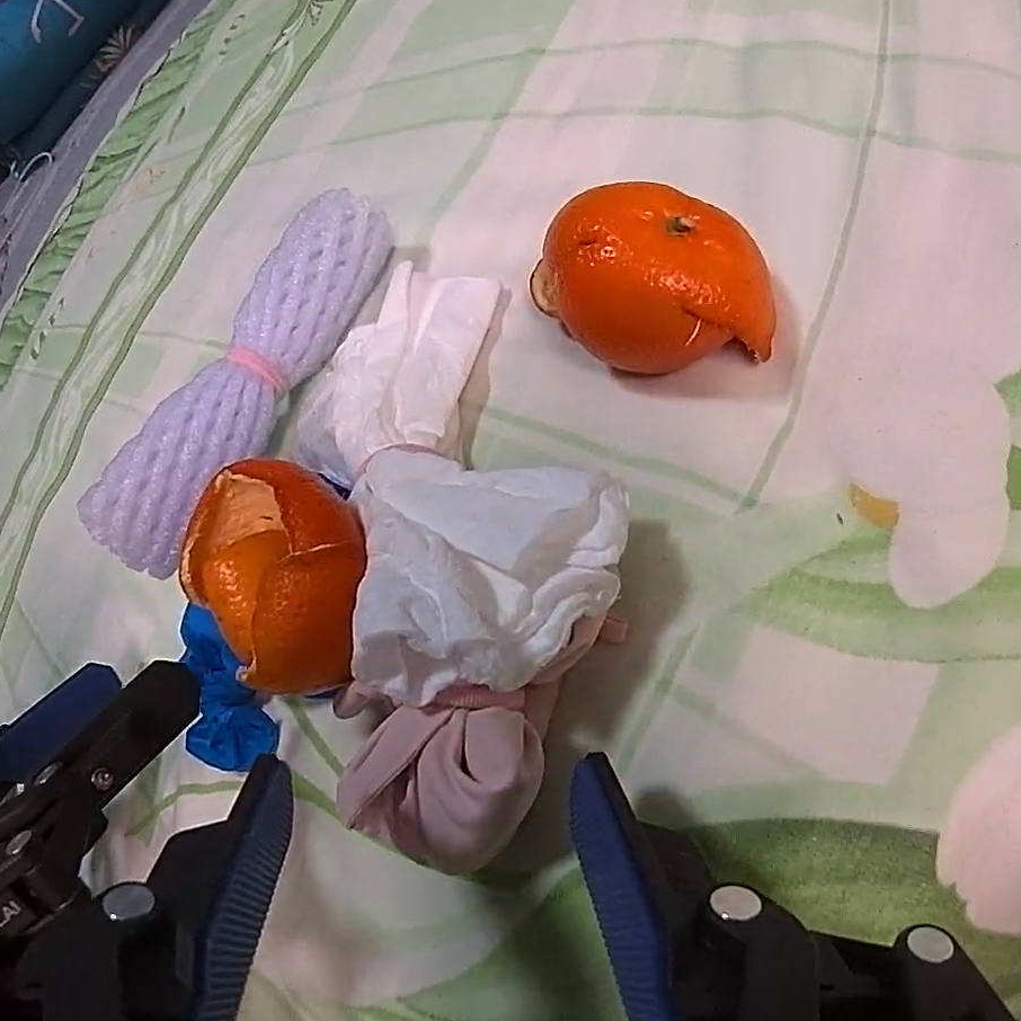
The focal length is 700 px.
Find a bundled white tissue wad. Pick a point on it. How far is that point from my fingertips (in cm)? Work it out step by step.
Where the fingertips would meet: pixel (439, 783), depth ≈ 12.9 cm
Bundled white tissue wad: pixel (487, 568), depth ≈ 13.3 cm
Ahead = object depth - fingertip depth = 13.3 - 12.9 = 0.4 cm
Right of the fingertips ≈ 0.9 cm
Down from the fingertips ≈ -4.1 cm
Straight-line distance = √(ahead² + right² + down²) = √(0.4² + 0.9² + (-4.1)²) = 4.2 cm
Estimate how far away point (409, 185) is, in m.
0.25
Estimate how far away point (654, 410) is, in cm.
16.2
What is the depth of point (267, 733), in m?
0.20
